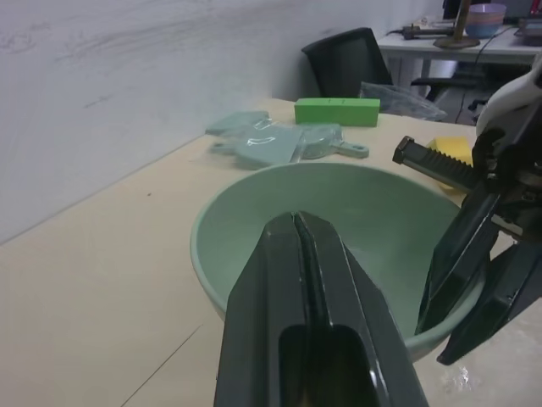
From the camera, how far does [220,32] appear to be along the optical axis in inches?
27.64

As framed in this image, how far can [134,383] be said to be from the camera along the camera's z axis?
0.30 metres

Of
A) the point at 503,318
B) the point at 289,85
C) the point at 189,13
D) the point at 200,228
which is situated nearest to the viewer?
the point at 503,318

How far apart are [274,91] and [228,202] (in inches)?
30.97

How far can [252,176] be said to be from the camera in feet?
0.66

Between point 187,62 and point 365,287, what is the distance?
686 mm

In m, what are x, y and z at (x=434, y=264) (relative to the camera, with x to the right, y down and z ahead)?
(0.063, 0.023, 0.128)

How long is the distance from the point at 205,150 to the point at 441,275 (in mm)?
639

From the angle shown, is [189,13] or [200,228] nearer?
[200,228]

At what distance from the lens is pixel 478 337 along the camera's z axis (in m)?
0.11

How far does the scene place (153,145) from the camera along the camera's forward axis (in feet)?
2.12

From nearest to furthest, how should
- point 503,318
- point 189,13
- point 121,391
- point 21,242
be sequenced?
point 503,318 → point 121,391 → point 21,242 → point 189,13

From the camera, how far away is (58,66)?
49.1cm

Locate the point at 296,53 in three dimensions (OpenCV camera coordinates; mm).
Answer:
(72, -425, 932)

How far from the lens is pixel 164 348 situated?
330 mm

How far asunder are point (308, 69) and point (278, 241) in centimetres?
102.3

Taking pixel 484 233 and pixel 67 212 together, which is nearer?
pixel 484 233

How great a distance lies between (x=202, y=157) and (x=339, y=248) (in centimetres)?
64.1

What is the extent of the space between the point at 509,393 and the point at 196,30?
0.72 m

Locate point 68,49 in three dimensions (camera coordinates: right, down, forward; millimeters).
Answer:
(-304, -233, 493)

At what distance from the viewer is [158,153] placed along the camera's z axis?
662 mm

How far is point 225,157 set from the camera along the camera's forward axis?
0.68 m

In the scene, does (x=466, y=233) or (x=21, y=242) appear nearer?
(x=466, y=233)
